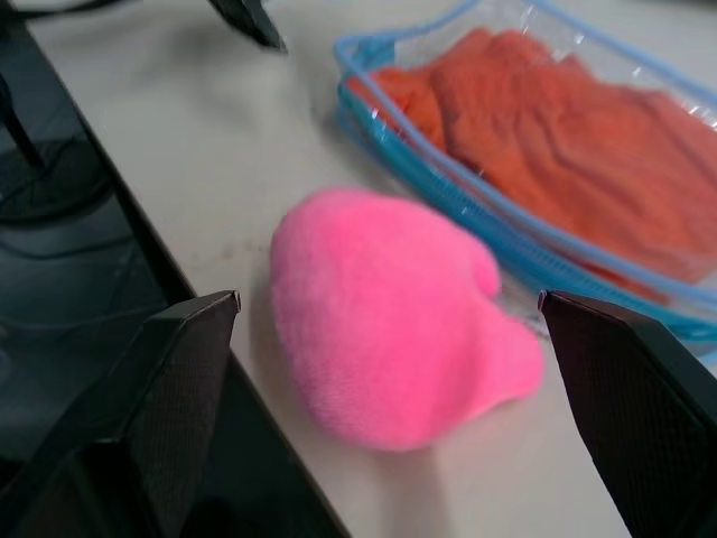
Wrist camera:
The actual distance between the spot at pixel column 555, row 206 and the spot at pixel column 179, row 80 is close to 252 mm.
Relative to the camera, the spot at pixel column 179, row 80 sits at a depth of 299 mm.
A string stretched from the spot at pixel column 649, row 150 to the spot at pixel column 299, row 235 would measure 203 mm.
